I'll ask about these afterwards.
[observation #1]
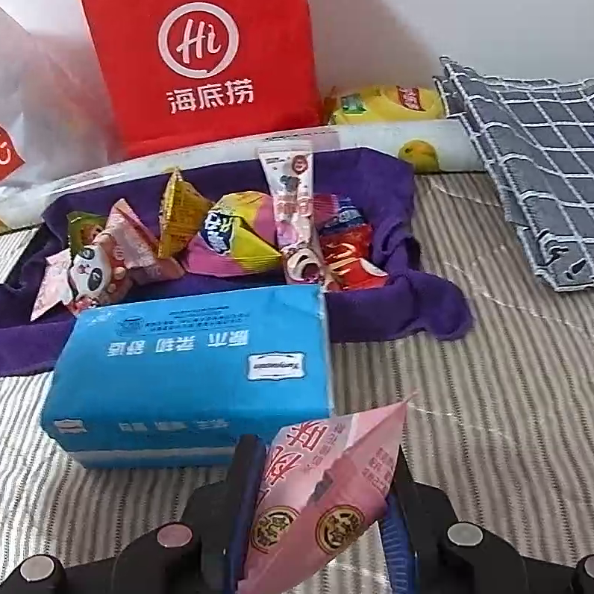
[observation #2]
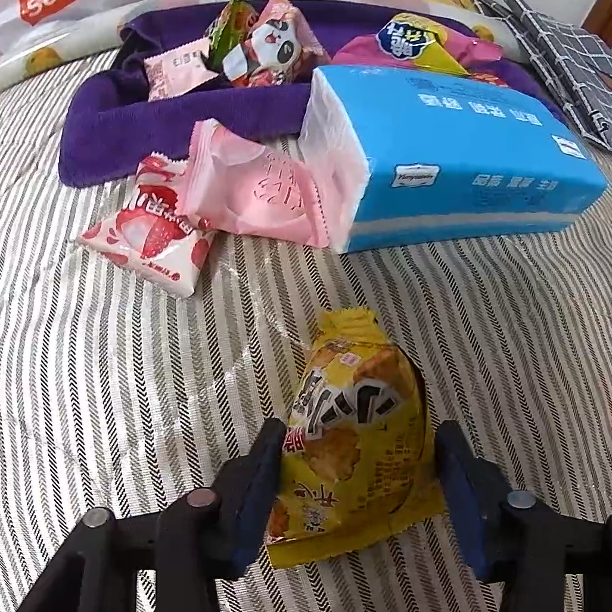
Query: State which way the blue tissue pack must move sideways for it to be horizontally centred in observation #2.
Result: Left
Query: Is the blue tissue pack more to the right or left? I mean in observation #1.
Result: Left
